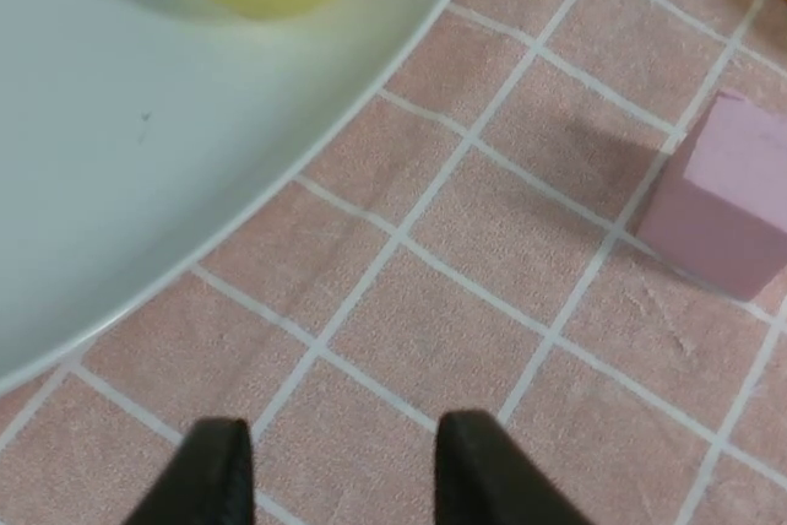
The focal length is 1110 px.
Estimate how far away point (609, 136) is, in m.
0.323
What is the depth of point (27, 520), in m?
0.256
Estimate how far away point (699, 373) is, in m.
0.289
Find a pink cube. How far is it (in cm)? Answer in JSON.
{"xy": [739, 204], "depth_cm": 27.5}
